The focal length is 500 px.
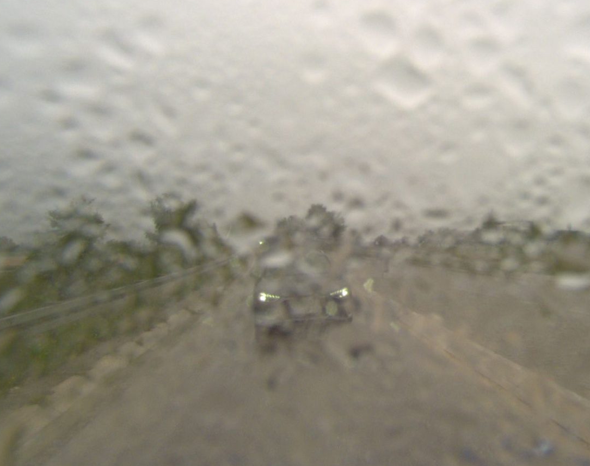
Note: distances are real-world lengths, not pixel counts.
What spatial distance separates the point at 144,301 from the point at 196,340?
1889 millimetres

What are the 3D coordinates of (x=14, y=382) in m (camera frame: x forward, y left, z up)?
(6.11, 3.10, -1.71)

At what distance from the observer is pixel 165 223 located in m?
36.1

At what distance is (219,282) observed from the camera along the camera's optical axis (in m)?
18.3

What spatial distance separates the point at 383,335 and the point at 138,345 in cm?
401

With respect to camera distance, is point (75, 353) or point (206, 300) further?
point (206, 300)

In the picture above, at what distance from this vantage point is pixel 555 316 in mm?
8741

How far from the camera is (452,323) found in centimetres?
835

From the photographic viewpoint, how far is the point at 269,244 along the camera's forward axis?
60.9 m

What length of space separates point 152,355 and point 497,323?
18.9 ft

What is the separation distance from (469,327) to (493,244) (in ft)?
69.3

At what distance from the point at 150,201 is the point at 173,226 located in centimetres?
225

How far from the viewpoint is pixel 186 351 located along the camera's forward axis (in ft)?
27.3

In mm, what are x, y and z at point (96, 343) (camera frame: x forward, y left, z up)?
(8542, 3126, -1800)

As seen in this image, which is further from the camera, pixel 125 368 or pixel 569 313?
pixel 569 313

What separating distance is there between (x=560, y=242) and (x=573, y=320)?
54.6 ft

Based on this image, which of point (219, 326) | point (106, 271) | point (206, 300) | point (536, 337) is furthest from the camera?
point (106, 271)

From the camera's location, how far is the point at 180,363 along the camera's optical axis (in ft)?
24.7

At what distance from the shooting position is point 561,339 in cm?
650

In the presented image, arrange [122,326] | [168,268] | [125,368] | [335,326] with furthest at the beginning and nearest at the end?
[168,268] → [122,326] → [335,326] → [125,368]

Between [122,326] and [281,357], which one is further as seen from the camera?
[122,326]

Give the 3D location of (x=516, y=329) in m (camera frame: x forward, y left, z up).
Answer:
(7.37, -3.52, -1.53)

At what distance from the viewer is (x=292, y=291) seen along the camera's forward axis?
330 inches
